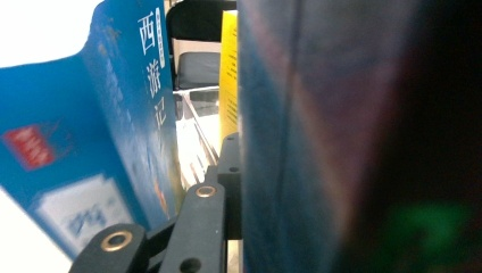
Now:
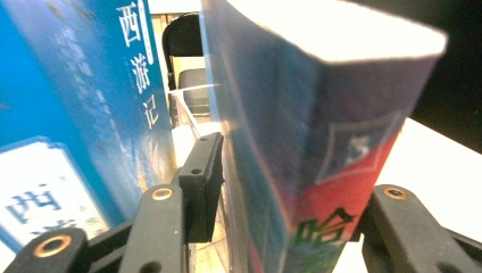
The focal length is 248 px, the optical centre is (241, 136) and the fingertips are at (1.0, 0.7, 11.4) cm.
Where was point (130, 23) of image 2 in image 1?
[147, 31]
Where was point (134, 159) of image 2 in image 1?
[150, 165]
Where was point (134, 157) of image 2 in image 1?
[149, 163]
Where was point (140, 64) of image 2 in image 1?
[154, 69]
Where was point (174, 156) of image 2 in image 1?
[177, 152]
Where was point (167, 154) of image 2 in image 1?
[171, 150]
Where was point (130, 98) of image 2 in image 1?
[144, 105]
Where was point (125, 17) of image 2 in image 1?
[144, 27]
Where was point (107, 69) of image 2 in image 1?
[130, 83]
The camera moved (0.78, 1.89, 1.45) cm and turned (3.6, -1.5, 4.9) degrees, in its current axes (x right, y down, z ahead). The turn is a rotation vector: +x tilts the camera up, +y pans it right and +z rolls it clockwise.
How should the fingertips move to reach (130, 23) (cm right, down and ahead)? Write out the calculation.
Match in image 1: (147, 31)
Lens distortion: small
With the camera's turn undone = (147, 31) rotated by (-3.6, 1.5, -4.9) degrees = (149, 58)
Shift in y = 58 - 23 = 35 px
Pixels from centre = 58 - 136 = -78 px
Depth = (focal length * move down - pixels from centre * move ahead) / shift = (248 * 1.89 - (-78) * 1.45) / 35 = (468.72 - (-113.1)) / 35 = 581.82 / 35 = 16.6 cm
Right of the camera ≈ -7.5 cm
Down from the camera ≈ -7.7 cm
Offset = (right, down, depth) - fingertips = (-7.5, -7.7, 16.6) - (1.0, 0.7, 11.4) = (-8.5, -8.4, 5.2) cm
Is that point where the fingertips would close? no
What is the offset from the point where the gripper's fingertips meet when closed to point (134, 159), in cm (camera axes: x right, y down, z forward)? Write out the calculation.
Match in image 1: (150, 165)
Lens distortion: small
With the camera's turn undone = (150, 165) rotated by (-3.6, 1.5, -4.9) degrees = (160, 188)
Shift in y = 188 - 159 = 29 px
Pixels from centre = 188 - 136 = 52 px
Depth = (focal length * move down - pixels from centre * move ahead) / shift = (248 * 1.89 - 52 * 1.45) / 29 = (468.72 - 75.4) / 29 = 393.32 / 29 = 13.6 cm
Right of the camera = (x - centre x) * depth / focal length = (134 - 241) * 13.6 / 248 = -5.9 cm
Down from the camera = (y - centre y) * depth / focal length = (159 - 136) * 13.6 / 248 = 1.3 cm
Offset = (right, down, depth) - fingertips = (-5.9, 1.3, 13.6) - (1.0, 0.7, 11.4) = (-6.9, 0.6, 2.2) cm
Is that point where the fingertips would close? no
